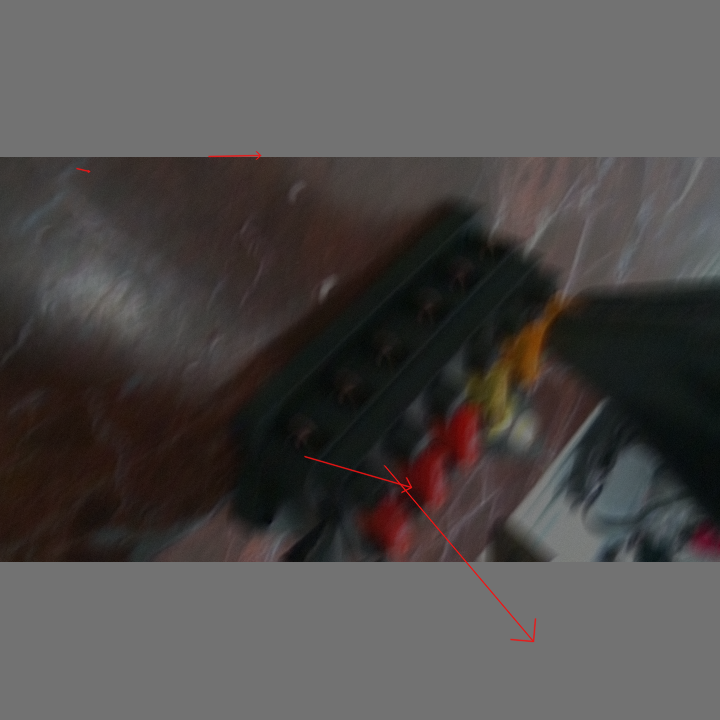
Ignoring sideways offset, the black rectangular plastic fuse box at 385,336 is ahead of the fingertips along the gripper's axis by 36 mm.
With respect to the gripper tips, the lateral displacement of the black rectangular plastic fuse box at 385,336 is 2 mm left.
